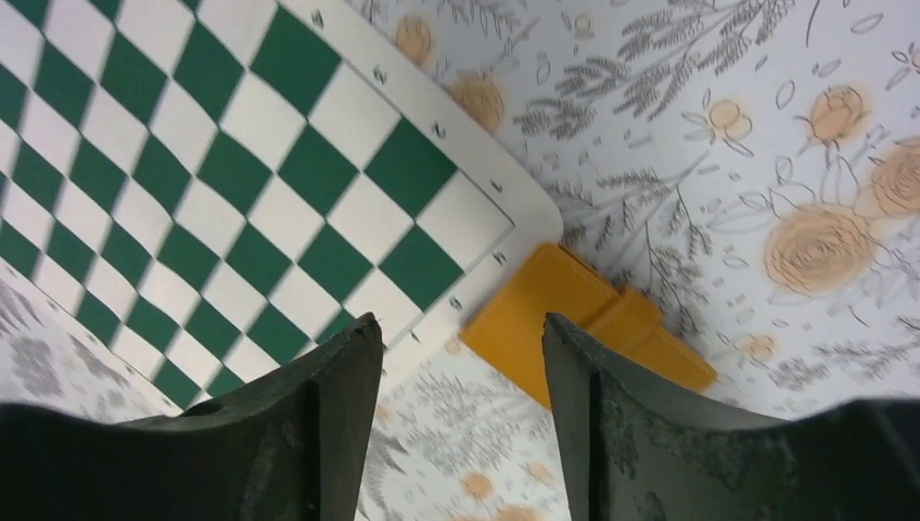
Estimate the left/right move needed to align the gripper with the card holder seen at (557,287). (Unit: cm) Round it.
right by 4

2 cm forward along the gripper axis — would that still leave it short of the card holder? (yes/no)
yes

